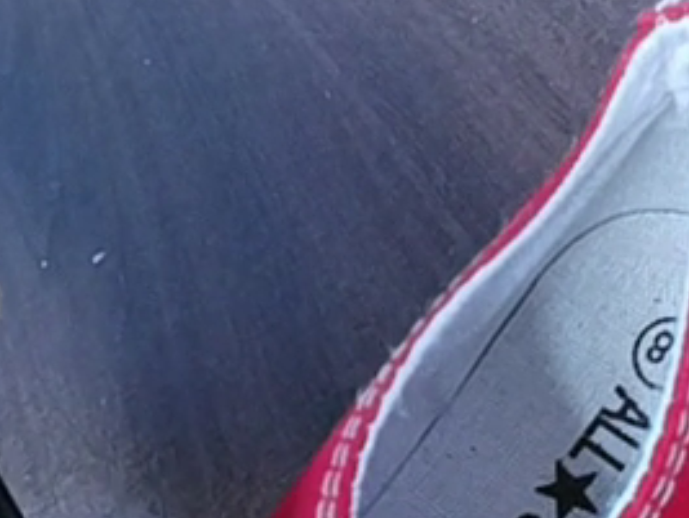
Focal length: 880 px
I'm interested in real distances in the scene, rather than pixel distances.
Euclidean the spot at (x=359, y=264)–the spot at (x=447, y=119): 0.042 m
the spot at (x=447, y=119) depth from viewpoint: 0.210 m
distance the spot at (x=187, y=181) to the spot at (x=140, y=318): 0.041 m
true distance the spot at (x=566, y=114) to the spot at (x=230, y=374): 0.098 m
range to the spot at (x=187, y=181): 0.238 m
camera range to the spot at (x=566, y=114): 0.196 m
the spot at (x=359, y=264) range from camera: 0.201 m
